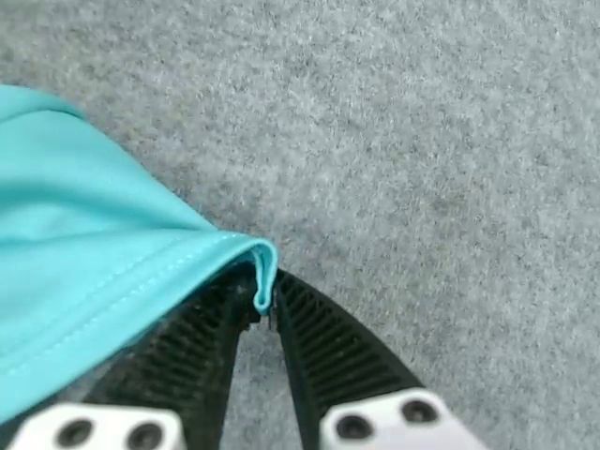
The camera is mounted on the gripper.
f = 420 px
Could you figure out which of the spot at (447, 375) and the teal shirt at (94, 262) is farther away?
the spot at (447, 375)
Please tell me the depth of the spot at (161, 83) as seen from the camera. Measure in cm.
16.3 cm
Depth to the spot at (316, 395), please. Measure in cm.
8.6 cm
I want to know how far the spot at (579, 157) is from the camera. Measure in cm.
22.4 cm
